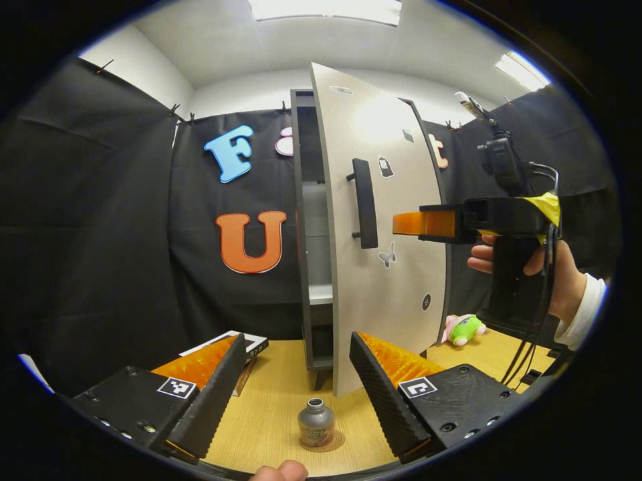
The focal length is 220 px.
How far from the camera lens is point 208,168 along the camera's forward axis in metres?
0.875

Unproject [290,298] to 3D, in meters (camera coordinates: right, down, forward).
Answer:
(-0.125, 0.275, 0.858)

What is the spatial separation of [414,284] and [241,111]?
4.080ft

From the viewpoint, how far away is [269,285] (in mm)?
855

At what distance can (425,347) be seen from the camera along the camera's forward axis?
17.54 inches

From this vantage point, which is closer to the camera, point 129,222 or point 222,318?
point 129,222

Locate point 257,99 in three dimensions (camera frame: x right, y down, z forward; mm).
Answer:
(-438, -1178, 1188)

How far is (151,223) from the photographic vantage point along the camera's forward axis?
688 millimetres

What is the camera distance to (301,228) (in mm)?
443

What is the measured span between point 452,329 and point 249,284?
83.0 centimetres

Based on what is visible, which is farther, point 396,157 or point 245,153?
point 245,153

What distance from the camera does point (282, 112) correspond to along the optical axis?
0.968 m

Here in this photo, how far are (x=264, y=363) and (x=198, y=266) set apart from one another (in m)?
0.539

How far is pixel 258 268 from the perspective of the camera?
857mm

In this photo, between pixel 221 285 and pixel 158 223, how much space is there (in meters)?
0.422

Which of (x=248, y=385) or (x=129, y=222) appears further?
(x=129, y=222)

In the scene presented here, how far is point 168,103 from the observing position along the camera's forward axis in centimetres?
96.5
